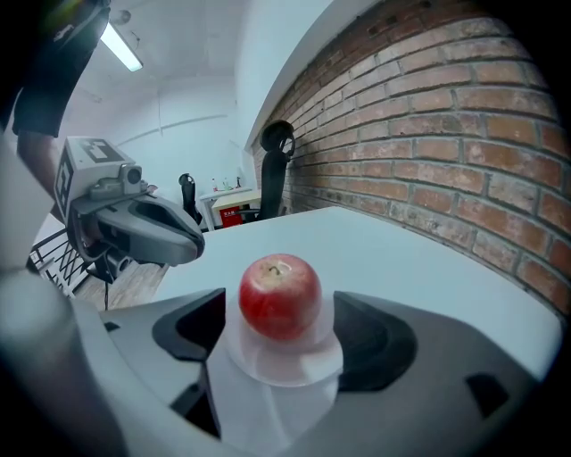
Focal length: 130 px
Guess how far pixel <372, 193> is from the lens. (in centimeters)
39.1 centimeters
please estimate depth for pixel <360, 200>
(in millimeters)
446 millimeters
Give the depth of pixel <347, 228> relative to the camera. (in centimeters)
36.0 centimeters
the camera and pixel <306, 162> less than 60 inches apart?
yes
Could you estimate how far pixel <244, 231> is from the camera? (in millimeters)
410 millimeters
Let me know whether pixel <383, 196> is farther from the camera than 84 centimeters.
no
